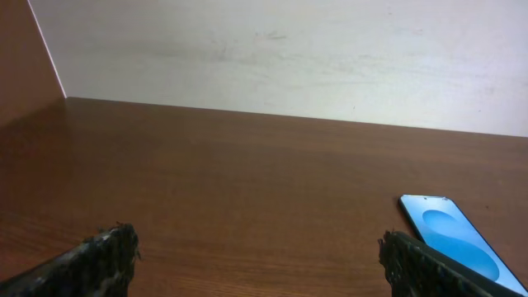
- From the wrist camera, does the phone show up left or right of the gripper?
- right
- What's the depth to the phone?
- 12.8 inches
